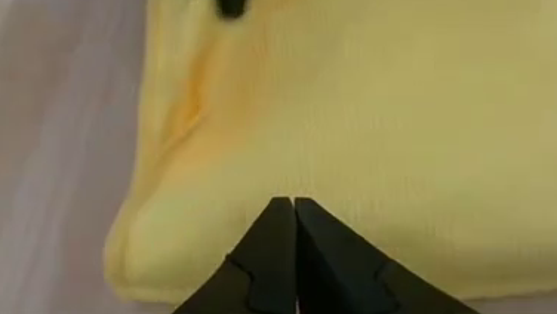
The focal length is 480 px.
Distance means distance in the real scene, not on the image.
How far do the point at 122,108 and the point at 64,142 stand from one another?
0.085 ft

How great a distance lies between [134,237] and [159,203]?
0.013 m

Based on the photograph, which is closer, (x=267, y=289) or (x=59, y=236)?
(x=267, y=289)

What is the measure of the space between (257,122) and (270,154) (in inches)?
0.53

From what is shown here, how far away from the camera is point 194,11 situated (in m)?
0.160

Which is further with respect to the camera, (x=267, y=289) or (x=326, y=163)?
(x=326, y=163)

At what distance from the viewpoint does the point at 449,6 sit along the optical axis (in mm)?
162

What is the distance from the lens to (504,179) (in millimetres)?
131

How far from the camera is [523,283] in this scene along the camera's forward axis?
0.125 meters

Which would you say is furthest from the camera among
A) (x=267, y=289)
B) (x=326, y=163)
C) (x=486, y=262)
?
(x=326, y=163)

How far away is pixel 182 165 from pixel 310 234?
77 mm

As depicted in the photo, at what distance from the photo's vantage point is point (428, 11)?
16.4cm

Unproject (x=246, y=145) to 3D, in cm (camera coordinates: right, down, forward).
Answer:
(-1.0, -0.4, 15.3)

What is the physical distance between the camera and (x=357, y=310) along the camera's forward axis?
0.206ft

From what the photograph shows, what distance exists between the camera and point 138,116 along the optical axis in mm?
178

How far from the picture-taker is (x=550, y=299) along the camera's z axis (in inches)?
5.09

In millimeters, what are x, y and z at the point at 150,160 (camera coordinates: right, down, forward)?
(-43, 1, 158)

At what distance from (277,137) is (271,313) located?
96 mm

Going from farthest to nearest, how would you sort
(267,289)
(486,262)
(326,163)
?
(326,163), (486,262), (267,289)

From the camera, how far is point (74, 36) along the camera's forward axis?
20.5 cm

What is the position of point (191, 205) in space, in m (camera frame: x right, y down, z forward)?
(-0.026, 0.015, 0.145)

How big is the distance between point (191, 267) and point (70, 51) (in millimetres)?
119

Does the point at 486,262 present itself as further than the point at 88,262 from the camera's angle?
No
